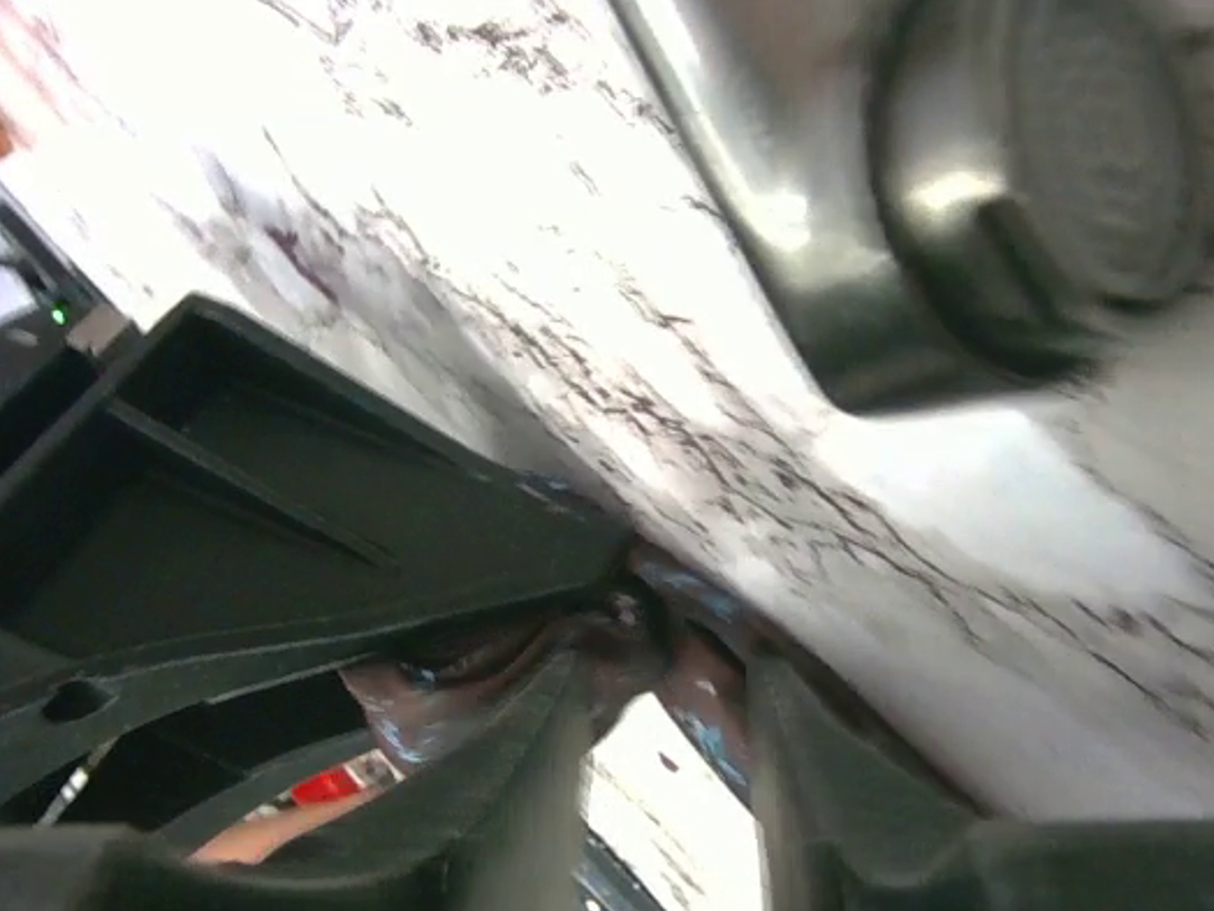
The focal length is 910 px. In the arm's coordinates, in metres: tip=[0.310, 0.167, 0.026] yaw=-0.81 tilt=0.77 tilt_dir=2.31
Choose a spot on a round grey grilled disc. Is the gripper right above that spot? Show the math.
Round grey grilled disc: pixel (1099, 114)
Spot straight below the gripper: (706, 635)
Offset right in the picture: about 0.042 m
Offset up in the picture: about 0.104 m
Picture right, in the arm's axes = (cos(yaw), sin(yaw)) = (cos(-0.81), sin(-0.81)) = (0.689, -0.724)
Picture up, in the arm's axes = (-sin(yaw), cos(yaw)) = (0.724, 0.689)
Move = offset right * picture right + offset up * picture up = 0.042 * (0.689, -0.724) + 0.104 * (0.724, 0.689) = (0.104, 0.041) m
Goal = tip + move = (0.310, 0.167) + (0.104, 0.041) = (0.414, 0.208) m
Length of the move = sqrt(0.104^2 + 0.041^2) = 0.112 m
Lined up (within 0.02 m)? 0.112 >= 0.02, so no
